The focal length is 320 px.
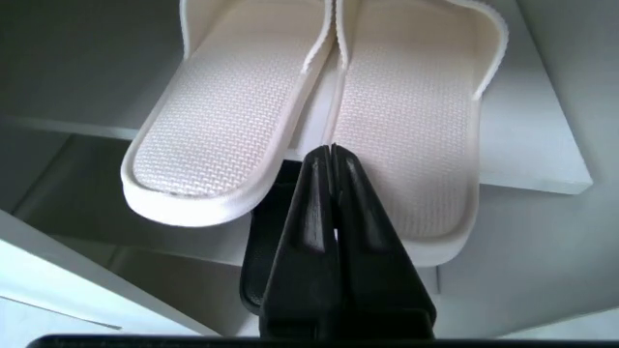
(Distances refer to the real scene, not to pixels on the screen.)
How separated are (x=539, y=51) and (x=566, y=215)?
116 mm

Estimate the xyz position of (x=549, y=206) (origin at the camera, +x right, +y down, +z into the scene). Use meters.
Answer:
(0.136, 0.019, 0.177)

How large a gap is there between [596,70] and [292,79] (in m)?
0.152

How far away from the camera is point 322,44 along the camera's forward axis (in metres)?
0.185

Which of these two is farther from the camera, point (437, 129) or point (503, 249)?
point (503, 249)

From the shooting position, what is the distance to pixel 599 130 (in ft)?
0.491

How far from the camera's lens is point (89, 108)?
177mm

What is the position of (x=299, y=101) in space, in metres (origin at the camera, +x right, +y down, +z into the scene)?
(-0.004, -0.038, 0.169)

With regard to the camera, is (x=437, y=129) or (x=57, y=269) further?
(x=57, y=269)

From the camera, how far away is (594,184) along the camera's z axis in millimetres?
147

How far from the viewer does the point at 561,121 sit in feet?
0.582

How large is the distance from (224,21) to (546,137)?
20.7 centimetres

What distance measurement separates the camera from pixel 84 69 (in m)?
0.194

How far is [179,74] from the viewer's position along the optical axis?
0.185 meters

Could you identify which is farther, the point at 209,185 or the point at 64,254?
the point at 64,254

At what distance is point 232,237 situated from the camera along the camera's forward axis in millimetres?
396

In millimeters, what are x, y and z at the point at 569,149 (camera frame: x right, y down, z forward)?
(139, -12, 169)

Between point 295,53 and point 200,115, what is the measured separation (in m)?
0.067

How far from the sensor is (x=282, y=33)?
200mm

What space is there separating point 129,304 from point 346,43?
0.949ft

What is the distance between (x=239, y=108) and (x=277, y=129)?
0.084 ft
